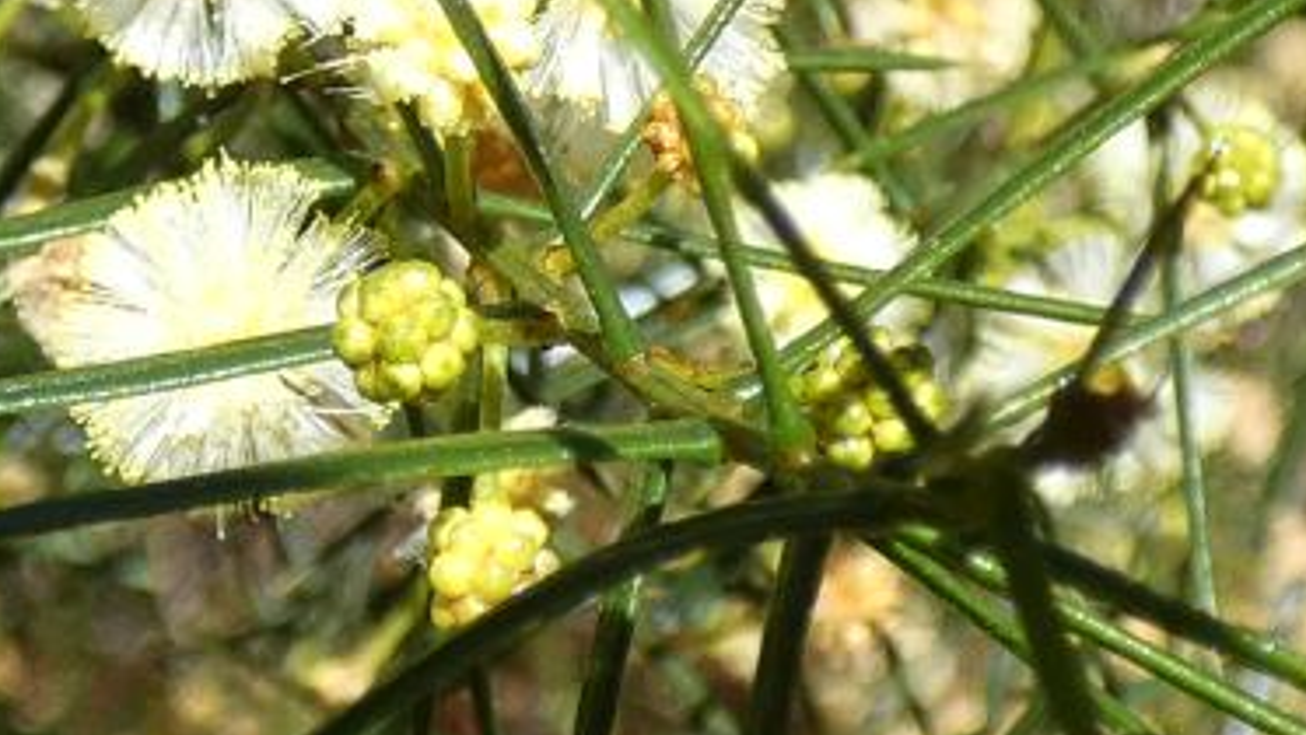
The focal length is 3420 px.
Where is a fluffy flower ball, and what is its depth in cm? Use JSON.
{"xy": [204, 302], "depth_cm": 11.5}
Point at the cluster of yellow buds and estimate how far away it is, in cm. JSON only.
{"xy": [866, 400], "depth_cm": 10.8}
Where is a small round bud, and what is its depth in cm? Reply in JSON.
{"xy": [404, 330], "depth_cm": 10.6}
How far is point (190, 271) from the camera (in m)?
0.115
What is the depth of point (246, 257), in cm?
11.5
